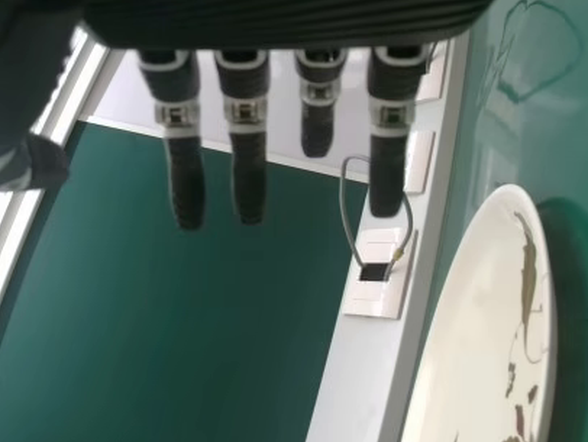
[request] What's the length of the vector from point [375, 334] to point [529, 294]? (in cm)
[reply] Estimated: 35.4 cm.
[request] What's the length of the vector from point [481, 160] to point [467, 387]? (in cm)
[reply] Estimated: 21.6 cm.
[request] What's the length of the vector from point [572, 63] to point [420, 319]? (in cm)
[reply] Estimated: 35.8 cm.
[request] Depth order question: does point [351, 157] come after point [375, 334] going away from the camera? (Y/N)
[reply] Y.
